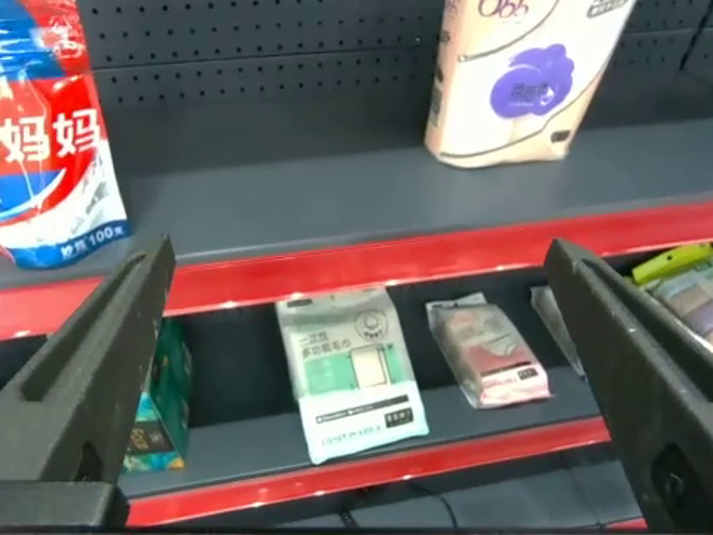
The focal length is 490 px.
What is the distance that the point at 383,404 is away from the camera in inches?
28.44

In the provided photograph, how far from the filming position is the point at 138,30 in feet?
1.87

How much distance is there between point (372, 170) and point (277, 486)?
48.6 cm

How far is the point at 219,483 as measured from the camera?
27.34 inches

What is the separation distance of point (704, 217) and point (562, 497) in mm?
814

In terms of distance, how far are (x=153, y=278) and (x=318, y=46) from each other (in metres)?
0.57

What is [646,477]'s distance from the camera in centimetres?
9.1

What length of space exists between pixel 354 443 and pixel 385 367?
12.0cm

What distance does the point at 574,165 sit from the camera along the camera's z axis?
0.51 m

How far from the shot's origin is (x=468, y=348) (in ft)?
2.70

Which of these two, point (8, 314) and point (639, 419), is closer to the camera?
point (639, 419)

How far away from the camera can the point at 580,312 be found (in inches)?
4.55

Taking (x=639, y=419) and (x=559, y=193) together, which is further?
(x=559, y=193)

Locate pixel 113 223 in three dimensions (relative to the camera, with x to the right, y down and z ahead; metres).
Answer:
(-0.216, -0.039, 0.421)

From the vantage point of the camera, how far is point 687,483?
3.17 inches

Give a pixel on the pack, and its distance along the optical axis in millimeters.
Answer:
(522, 75), 442 millimeters

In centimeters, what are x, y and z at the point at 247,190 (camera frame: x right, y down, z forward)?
(-11.0, -7.6, 48.5)

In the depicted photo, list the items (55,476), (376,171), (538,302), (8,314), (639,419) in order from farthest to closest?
1. (538,302)
2. (376,171)
3. (8,314)
4. (639,419)
5. (55,476)
